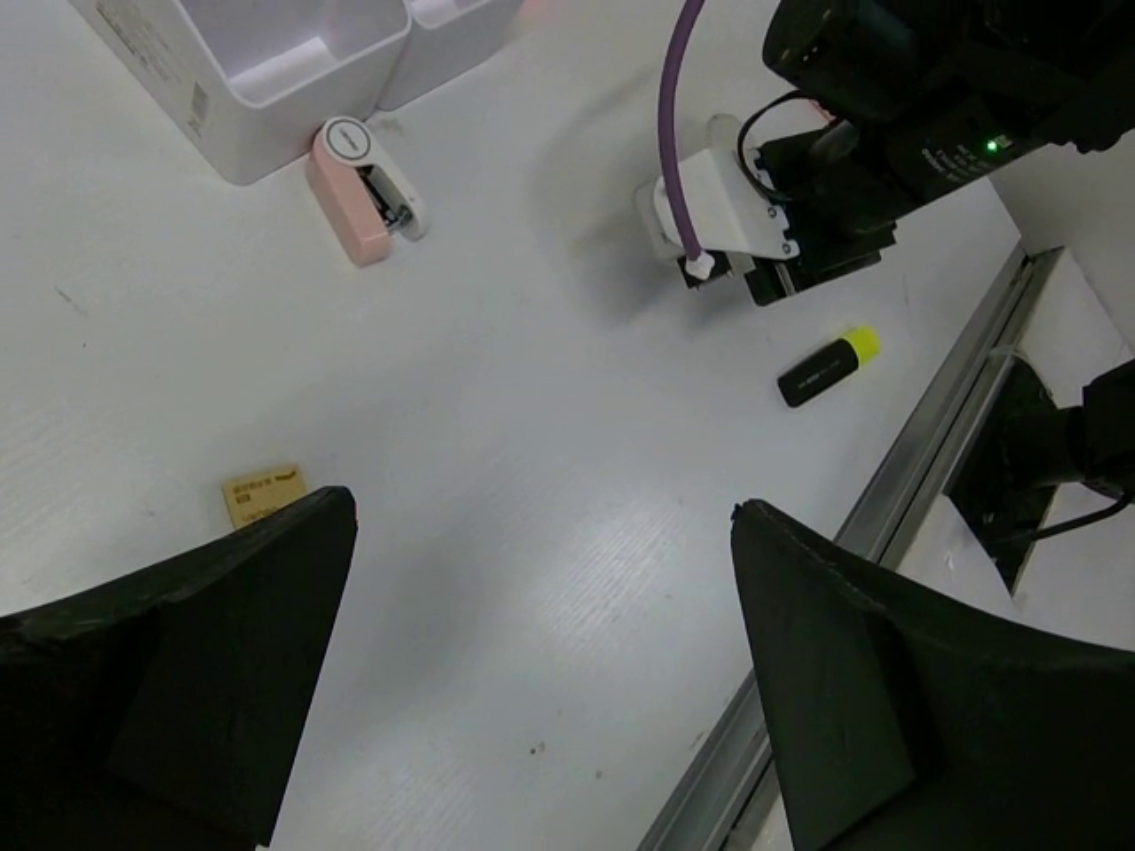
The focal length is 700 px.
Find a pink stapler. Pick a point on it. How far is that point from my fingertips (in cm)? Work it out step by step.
Where the fingertips would meet: pixel (539, 509), depth ≈ 14.9 cm
Pink stapler: pixel (367, 199), depth ≈ 33.9 cm
Forward = object depth − fingertip depth = 33.9 − 14.9 = 19.0 cm
Right of the fingertips ≈ -9.1 cm
Down from the fingertips ≈ -13.0 cm
Total distance = √(forward² + right² + down²) = √(19.0² + (-9.1)² + (-13.0)²) = 24.8 cm
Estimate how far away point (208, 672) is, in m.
0.091
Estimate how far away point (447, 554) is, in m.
0.349
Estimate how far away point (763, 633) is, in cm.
12.5
